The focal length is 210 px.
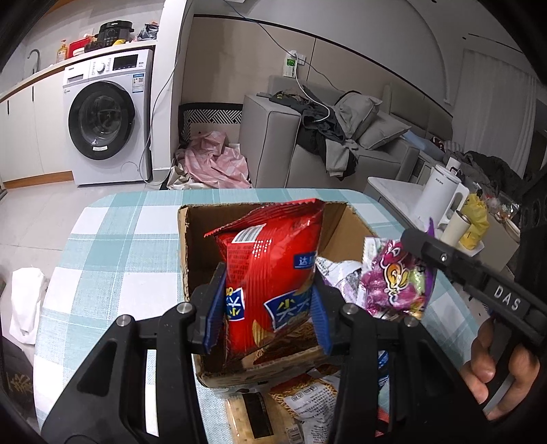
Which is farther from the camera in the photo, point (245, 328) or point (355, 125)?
point (355, 125)

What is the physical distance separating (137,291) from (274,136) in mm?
994

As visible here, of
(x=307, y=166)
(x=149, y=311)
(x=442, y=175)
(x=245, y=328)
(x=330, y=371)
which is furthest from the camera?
(x=307, y=166)

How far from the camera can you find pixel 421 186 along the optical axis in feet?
3.499

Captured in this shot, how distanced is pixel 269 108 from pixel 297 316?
43.55 inches

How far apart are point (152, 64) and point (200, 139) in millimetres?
776

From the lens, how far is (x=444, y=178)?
0.572m

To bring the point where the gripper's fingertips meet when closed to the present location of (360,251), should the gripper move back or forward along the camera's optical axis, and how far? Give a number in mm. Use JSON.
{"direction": "forward", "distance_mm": 99}

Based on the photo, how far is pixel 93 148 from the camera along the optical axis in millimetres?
890

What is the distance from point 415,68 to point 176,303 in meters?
3.046

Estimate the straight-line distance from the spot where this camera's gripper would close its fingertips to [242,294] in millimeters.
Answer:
39

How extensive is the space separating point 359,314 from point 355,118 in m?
1.581

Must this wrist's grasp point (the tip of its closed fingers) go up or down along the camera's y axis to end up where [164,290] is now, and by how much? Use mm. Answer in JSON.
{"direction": "down", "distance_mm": 59}

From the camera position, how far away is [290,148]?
1120 mm

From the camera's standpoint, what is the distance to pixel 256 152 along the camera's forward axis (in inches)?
47.26

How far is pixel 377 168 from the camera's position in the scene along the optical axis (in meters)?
1.382

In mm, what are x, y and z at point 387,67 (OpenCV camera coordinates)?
(1303, -1596, 1581)

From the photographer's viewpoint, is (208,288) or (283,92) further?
(283,92)

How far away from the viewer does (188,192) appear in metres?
0.406

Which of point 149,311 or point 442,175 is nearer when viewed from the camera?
point 149,311

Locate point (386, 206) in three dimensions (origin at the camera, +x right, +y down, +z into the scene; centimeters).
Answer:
(50.5, -3.2, 79.7)

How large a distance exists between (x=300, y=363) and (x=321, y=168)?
120.9 centimetres

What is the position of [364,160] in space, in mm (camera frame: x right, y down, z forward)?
(663, -371, 1306)

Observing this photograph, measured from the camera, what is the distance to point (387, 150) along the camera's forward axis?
5.137 ft

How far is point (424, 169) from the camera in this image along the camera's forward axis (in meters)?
1.319

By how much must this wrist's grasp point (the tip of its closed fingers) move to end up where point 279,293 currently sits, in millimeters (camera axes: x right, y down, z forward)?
(6, 2, -38)

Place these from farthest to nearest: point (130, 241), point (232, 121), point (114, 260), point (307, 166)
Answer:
point (232, 121) > point (307, 166) > point (130, 241) > point (114, 260)
